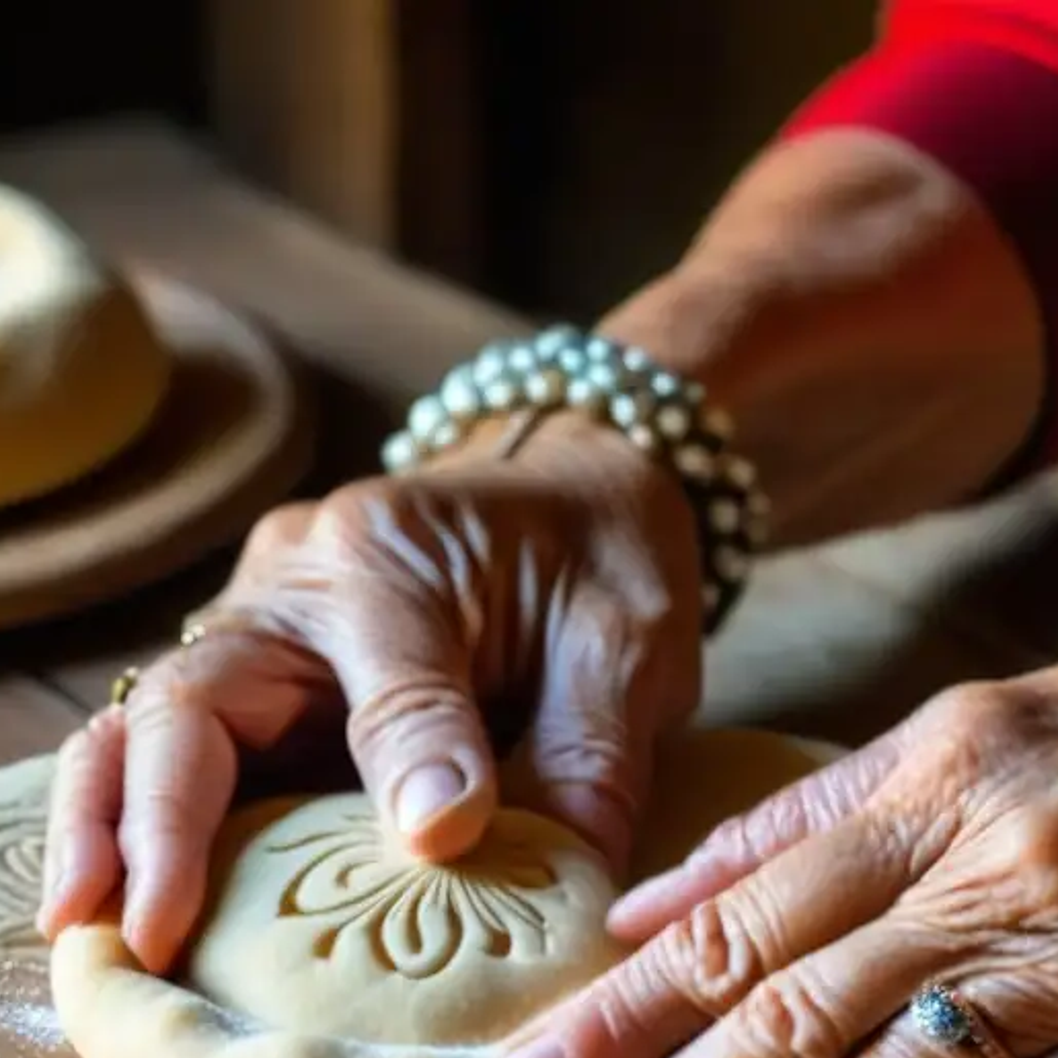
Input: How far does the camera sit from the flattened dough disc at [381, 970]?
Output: 84.1 cm
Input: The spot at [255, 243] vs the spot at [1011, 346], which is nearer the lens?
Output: the spot at [1011, 346]
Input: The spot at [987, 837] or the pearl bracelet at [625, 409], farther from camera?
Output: the pearl bracelet at [625, 409]
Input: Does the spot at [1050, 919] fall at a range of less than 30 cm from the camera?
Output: no
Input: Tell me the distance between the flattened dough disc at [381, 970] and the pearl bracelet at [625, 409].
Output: 20.2 cm
